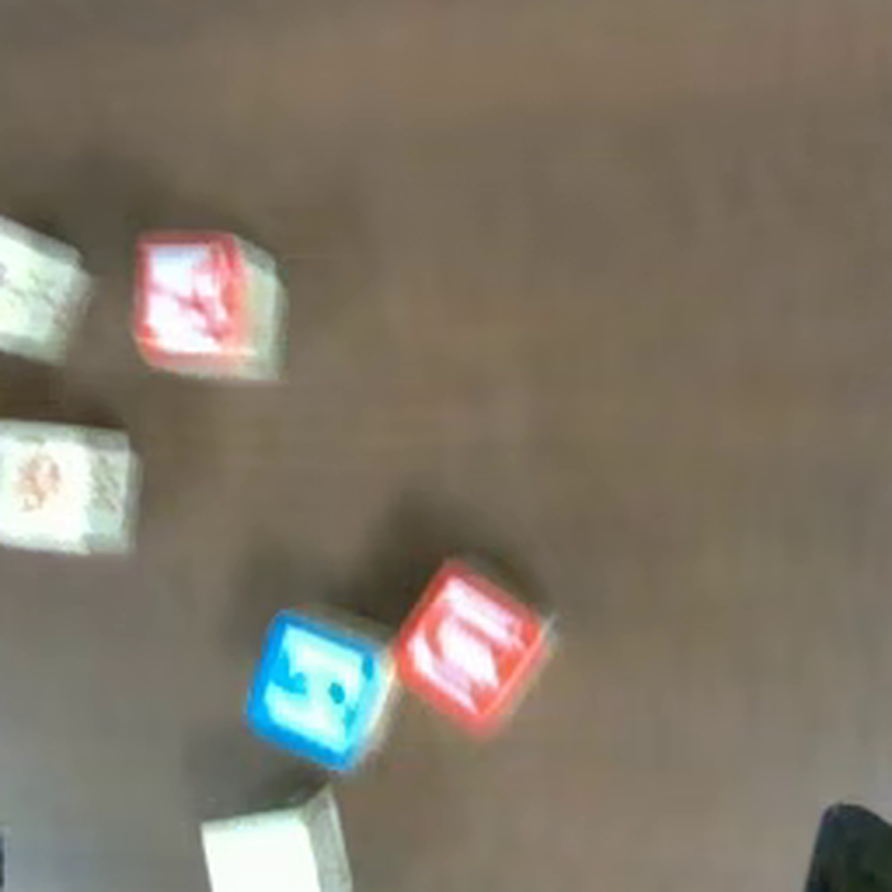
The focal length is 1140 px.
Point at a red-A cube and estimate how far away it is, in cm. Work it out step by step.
Pixel: (475, 642)
Edges: (416, 611), (527, 685)
Size in pixels = sqrt((527 - 416)^2 + (685 - 611)^2) = 133 px
Actual size: about 3.3 cm
Distance from the camera = focal length * actual size / size in pixels = 1140 * 3.3 / 133 = 28.3 cm
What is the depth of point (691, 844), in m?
0.303
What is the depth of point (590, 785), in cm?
31.1
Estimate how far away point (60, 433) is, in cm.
32.4
